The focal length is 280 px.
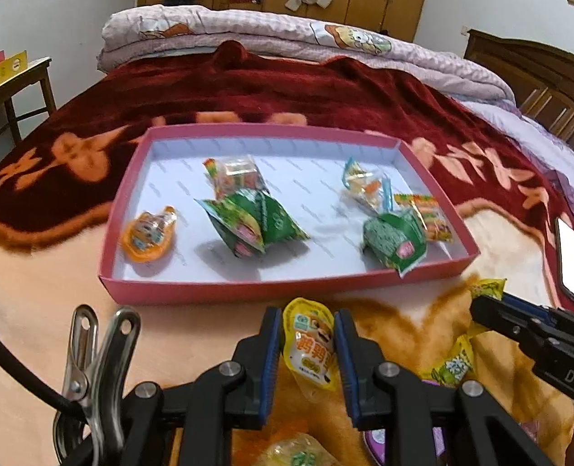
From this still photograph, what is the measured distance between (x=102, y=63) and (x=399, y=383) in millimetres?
1213

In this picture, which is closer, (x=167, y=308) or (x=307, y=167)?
(x=167, y=308)

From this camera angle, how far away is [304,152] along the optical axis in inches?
11.46

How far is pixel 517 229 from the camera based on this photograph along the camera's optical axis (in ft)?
0.933

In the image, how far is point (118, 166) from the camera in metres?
0.240

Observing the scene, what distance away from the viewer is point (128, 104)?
0.383 meters

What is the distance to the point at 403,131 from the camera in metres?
0.421

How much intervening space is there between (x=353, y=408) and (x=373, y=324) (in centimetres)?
11.7

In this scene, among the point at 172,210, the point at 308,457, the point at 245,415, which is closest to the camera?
the point at 245,415

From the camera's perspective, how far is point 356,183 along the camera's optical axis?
0.776ft

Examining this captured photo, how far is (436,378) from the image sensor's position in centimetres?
13.9

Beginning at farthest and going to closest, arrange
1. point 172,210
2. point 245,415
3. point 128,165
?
point 128,165, point 172,210, point 245,415

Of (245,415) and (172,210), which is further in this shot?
(172,210)

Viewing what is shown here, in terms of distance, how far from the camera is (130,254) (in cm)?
16.9

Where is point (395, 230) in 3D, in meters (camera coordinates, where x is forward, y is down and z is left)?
(0.181, -0.002, -0.074)

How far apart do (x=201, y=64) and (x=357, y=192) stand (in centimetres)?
59.4

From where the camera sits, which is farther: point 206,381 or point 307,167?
point 307,167

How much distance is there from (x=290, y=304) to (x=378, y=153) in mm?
249

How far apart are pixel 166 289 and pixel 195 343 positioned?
0.122ft

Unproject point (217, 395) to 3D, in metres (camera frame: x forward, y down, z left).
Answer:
(0.065, 0.044, 0.020)

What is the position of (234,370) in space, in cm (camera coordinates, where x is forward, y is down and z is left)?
(7.6, 4.1, 1.7)

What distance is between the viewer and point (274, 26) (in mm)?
784

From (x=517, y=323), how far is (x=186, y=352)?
0.638ft
